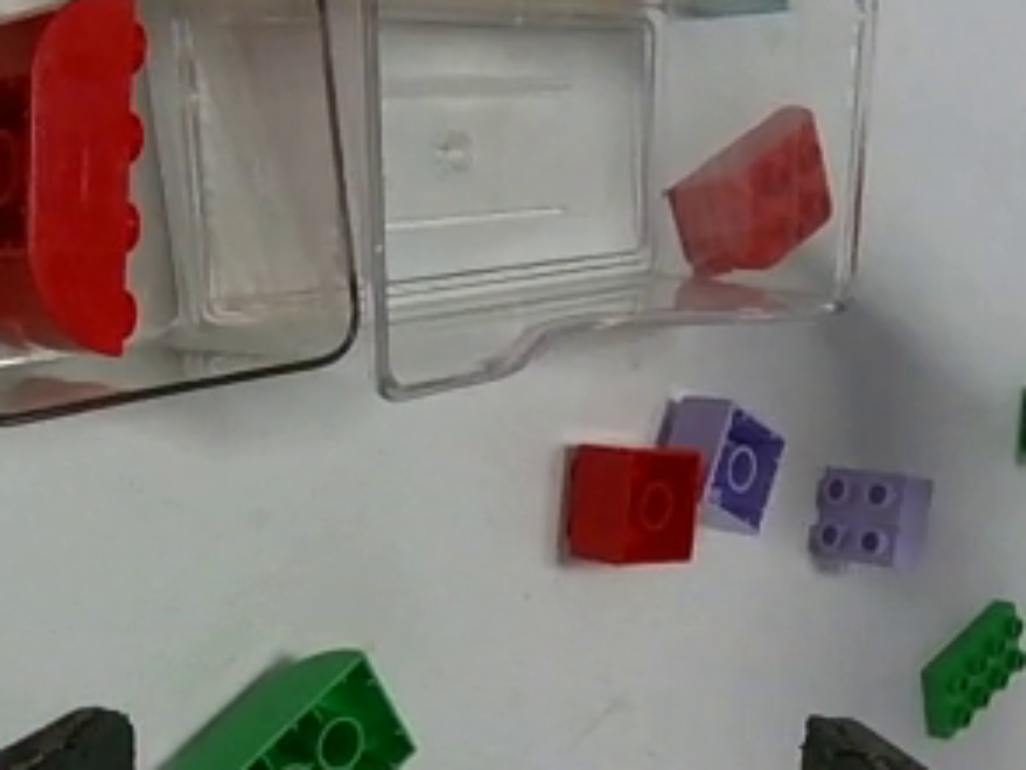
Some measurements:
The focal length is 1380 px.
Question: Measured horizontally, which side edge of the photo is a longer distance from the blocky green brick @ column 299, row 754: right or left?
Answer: right

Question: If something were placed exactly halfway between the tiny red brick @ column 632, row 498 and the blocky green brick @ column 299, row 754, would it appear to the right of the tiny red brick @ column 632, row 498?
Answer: no

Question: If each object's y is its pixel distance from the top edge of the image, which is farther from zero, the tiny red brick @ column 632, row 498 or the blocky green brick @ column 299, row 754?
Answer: the blocky green brick

